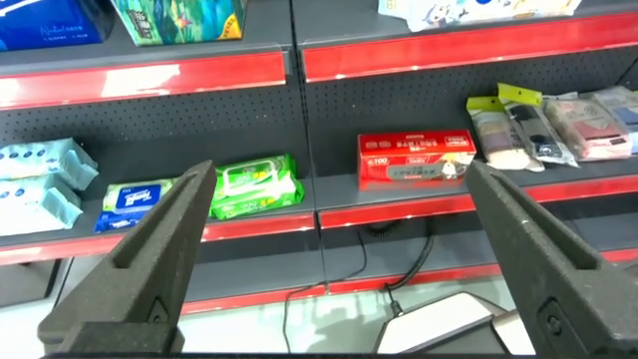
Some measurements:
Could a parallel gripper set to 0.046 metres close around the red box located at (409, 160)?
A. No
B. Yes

A. No

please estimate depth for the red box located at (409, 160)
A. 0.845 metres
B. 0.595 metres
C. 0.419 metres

B. 0.595 metres

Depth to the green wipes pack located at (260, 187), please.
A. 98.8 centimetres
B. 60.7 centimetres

B. 60.7 centimetres

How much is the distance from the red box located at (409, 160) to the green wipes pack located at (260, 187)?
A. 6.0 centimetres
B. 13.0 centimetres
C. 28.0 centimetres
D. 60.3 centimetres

C. 28.0 centimetres

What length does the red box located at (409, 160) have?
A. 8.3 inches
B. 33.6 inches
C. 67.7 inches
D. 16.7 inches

A. 8.3 inches

